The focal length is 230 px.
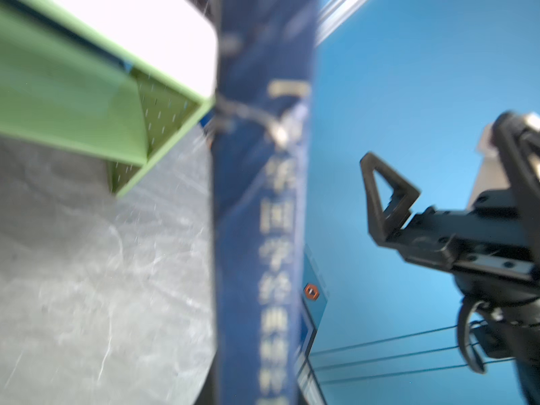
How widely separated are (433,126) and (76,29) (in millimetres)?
645

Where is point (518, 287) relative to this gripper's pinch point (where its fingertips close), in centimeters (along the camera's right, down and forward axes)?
(16.8, 0.1, 6.8)

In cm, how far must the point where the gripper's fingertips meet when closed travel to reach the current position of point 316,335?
67.4

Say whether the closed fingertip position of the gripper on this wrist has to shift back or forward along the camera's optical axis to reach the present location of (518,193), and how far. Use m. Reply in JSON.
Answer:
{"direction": "forward", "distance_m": 0.041}

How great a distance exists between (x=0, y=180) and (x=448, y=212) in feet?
1.804

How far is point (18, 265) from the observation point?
10.59 inches

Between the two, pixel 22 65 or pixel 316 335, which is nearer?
pixel 22 65

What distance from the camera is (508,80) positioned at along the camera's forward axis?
488 mm

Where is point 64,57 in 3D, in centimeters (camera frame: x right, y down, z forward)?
(-31.0, -20.4, 31.1)

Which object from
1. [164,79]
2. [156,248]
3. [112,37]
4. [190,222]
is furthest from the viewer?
[190,222]

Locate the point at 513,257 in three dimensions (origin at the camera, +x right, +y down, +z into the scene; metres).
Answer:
(0.169, 0.036, 0.175)

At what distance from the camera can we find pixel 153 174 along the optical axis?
0.516 m

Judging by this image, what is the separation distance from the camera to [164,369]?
365 mm

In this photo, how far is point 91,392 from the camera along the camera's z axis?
0.913ft

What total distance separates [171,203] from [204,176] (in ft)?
0.552

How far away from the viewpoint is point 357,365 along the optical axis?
0.625 metres

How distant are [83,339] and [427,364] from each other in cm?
68.5

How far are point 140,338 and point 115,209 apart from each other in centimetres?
21.7

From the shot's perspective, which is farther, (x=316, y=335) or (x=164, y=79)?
(x=316, y=335)

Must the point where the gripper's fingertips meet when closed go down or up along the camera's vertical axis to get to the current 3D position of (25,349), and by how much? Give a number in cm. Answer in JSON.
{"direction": "down", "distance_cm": 11.4}

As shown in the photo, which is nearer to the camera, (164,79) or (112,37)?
(112,37)

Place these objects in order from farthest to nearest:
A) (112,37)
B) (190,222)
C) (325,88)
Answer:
(325,88) > (190,222) > (112,37)

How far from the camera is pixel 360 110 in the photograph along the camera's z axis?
2.019 feet

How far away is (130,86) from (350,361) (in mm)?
798

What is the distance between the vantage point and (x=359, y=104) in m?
0.616

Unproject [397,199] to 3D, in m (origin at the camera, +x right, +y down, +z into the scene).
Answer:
(0.130, -0.003, 0.246)

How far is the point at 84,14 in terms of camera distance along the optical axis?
0.169m
